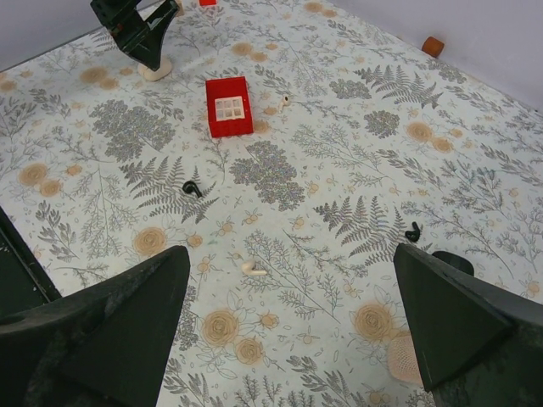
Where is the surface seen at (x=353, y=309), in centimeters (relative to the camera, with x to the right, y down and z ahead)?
(9.5, 12.2, 41.6)

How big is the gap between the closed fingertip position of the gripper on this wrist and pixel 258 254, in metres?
0.31

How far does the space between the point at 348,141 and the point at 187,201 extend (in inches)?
10.01

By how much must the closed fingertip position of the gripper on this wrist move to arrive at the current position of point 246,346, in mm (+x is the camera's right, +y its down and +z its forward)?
(-35, 136, 250)

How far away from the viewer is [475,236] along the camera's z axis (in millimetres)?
460

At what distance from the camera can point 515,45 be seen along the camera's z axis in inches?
22.38

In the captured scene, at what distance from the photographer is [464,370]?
3.43 inches

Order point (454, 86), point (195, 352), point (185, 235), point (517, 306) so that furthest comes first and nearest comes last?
1. point (454, 86)
2. point (185, 235)
3. point (195, 352)
4. point (517, 306)

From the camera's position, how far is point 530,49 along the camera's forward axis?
55.5 cm

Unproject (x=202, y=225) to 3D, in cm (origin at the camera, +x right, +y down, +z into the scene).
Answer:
(-8.9, 2.9, 48.5)

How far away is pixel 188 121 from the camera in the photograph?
58.9 cm

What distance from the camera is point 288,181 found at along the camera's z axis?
518 mm

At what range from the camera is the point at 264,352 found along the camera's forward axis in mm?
395

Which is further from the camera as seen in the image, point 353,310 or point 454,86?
point 454,86

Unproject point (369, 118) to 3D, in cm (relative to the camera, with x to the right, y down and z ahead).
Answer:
(15.8, -13.7, 58.2)

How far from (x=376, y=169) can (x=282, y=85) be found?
0.751 feet

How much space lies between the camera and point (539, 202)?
485 mm

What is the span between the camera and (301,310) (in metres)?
0.42

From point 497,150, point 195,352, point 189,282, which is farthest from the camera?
point 497,150

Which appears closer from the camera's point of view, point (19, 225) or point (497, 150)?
point (19, 225)

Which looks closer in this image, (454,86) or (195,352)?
(195,352)

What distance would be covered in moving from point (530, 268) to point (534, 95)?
13.03 inches

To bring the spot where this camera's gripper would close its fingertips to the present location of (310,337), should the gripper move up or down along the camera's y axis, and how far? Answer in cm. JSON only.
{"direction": "down", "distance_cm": 12.8}

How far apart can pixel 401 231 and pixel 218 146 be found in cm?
29.1

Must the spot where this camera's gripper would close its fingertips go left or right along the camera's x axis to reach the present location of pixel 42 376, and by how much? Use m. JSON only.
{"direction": "left", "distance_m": 0.048}

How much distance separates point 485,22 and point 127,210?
630 mm

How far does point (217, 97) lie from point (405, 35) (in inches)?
15.58
